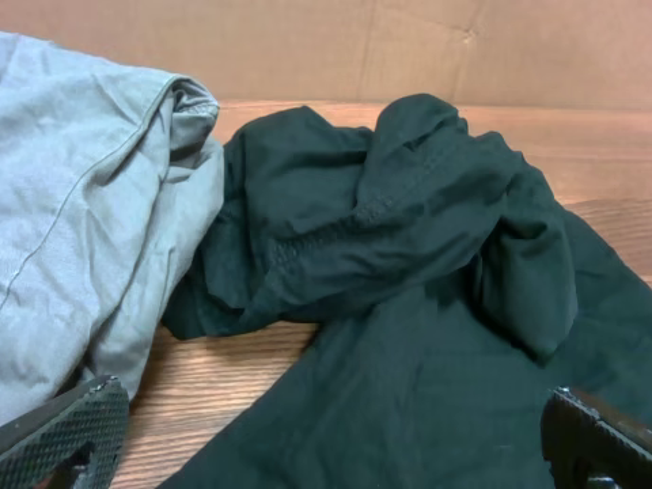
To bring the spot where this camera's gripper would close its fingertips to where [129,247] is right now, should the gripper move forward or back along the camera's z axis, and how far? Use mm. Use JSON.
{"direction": "forward", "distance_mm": 113}

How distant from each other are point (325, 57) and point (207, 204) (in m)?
0.415

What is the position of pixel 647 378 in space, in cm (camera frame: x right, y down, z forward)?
(21.7, 9.1, 28.9)

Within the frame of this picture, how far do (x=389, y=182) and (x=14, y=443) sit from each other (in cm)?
23.5

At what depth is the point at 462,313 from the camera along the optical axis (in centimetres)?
32.4

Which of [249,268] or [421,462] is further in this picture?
[249,268]

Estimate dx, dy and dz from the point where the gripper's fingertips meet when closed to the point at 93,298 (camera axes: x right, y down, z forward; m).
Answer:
(-0.098, -0.012, 0.089)

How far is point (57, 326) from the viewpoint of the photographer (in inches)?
6.68

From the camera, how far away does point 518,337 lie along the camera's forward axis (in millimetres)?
300

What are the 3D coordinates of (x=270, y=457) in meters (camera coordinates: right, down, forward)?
(-0.029, 0.111, 0.230)

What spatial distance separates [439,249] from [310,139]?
0.113 m

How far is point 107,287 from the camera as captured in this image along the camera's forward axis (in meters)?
0.195

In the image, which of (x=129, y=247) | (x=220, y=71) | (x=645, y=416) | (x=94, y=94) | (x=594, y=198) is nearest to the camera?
(x=129, y=247)

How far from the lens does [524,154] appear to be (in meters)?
0.556

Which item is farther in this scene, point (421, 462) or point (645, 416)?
point (645, 416)

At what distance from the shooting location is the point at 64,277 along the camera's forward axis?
181mm

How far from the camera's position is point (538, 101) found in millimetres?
697

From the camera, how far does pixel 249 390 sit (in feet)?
0.870

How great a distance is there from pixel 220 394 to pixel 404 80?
20.50 inches

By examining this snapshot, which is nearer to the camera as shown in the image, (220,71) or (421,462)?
(421,462)

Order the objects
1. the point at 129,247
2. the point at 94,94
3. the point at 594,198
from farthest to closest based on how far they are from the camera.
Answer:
the point at 594,198, the point at 94,94, the point at 129,247

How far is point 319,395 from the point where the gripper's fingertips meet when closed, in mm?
174

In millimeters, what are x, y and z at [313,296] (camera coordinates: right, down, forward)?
(-8, 31, 267)

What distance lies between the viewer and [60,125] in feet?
0.735

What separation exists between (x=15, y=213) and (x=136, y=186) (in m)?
0.053

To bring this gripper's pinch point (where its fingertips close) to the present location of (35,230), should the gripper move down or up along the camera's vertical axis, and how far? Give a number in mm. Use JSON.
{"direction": "up", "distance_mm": 40}

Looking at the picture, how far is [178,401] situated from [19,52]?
0.765 ft
